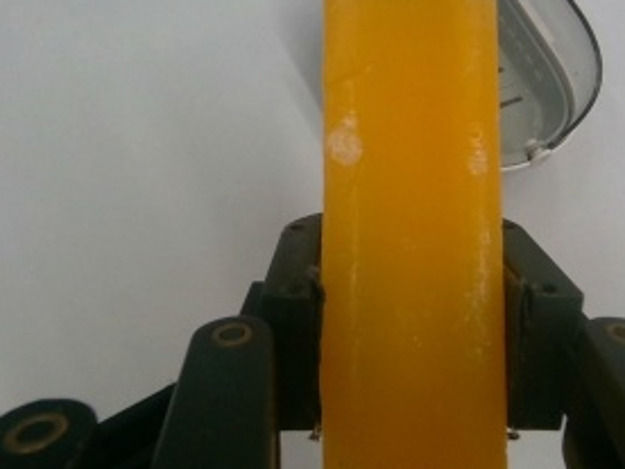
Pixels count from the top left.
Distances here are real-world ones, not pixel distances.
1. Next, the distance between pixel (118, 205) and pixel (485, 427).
Around 200mm
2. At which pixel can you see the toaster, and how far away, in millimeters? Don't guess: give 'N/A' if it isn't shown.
N/A
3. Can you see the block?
Yep
